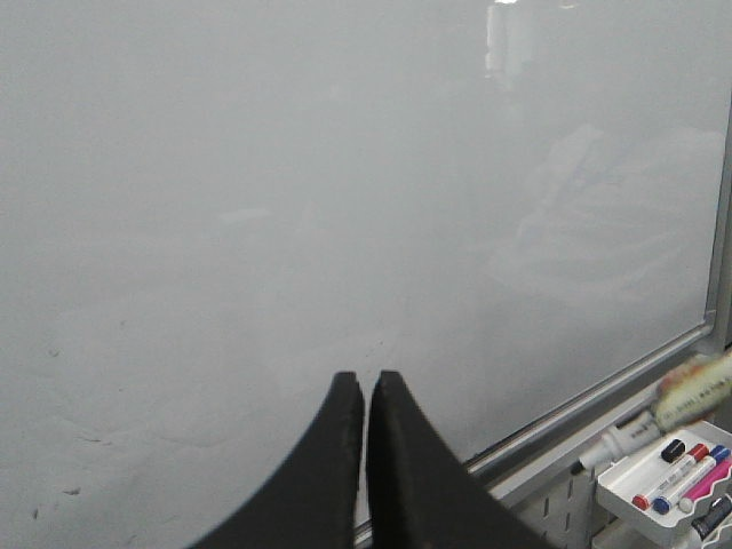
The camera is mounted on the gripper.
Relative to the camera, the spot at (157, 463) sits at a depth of 0.301 metres.
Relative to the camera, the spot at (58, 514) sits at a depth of 0.277 metres.
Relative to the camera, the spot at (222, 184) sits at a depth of 0.288 metres.
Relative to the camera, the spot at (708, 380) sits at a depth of 0.248 metres.
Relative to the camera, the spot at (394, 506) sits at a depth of 0.072 metres.
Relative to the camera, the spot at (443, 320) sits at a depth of 0.410 metres.
